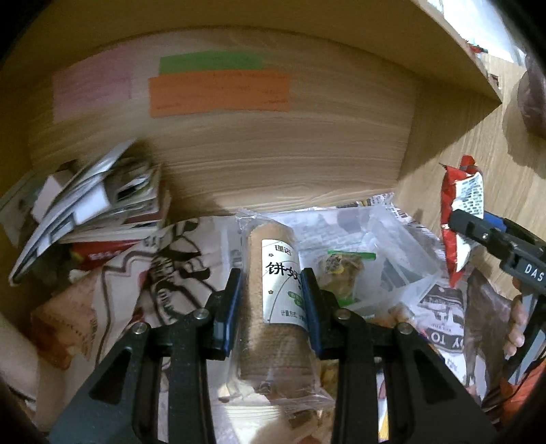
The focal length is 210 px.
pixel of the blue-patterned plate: Not in frame.
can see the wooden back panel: Yep.
